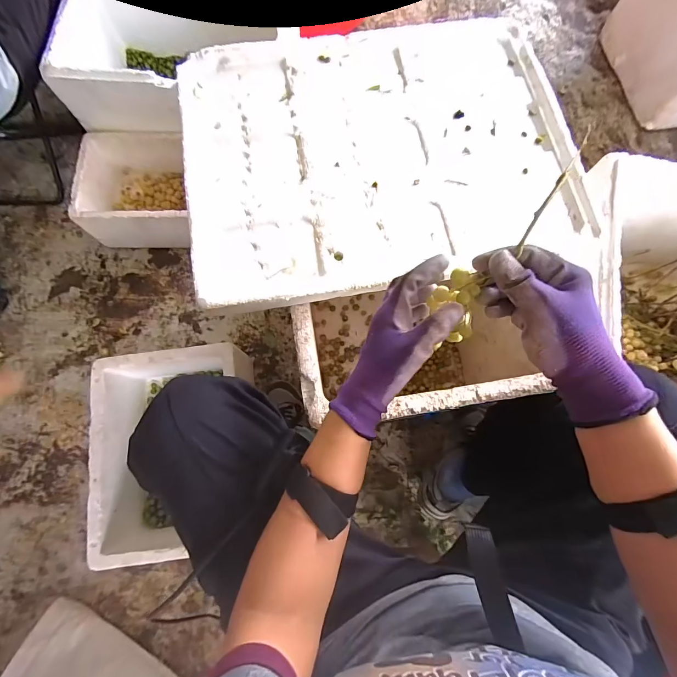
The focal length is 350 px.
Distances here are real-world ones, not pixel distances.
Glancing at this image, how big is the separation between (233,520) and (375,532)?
462mm

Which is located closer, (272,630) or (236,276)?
(272,630)

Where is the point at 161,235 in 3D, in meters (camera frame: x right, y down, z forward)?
(-0.378, -0.220, 0.747)

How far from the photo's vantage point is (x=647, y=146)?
3.073 feet

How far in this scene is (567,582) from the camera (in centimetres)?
49.6

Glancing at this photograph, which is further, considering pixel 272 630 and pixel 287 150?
pixel 287 150

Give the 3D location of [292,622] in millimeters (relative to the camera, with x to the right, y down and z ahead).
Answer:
(-37, 230, 282)

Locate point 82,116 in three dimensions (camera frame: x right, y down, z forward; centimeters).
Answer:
(-53.9, -46.9, 73.6)

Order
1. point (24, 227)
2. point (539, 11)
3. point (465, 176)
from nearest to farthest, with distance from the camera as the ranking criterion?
point (465, 176) → point (24, 227) → point (539, 11)

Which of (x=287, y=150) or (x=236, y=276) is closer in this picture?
(x=236, y=276)

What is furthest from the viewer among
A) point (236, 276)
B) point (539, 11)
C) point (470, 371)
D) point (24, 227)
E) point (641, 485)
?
point (539, 11)

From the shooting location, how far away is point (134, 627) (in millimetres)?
657

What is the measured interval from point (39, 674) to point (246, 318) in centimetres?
70.8

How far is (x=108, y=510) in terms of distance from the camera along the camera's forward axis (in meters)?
0.580

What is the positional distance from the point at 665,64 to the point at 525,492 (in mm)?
1097

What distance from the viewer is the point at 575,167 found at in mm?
492

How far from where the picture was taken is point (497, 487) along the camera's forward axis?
22.85 inches

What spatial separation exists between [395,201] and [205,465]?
15.83 inches

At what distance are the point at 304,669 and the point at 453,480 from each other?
0.420m

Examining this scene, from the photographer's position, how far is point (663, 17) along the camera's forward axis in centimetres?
84.7

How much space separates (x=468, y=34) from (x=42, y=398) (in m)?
1.065

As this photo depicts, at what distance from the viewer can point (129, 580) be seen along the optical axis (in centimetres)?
68.6

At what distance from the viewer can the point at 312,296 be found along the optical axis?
1.441ft
